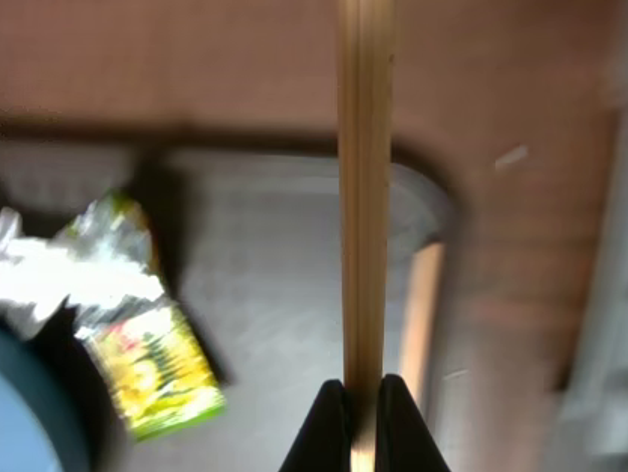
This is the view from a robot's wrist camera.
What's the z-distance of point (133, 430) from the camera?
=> It's about 0.282 m away.
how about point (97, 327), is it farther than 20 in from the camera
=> no
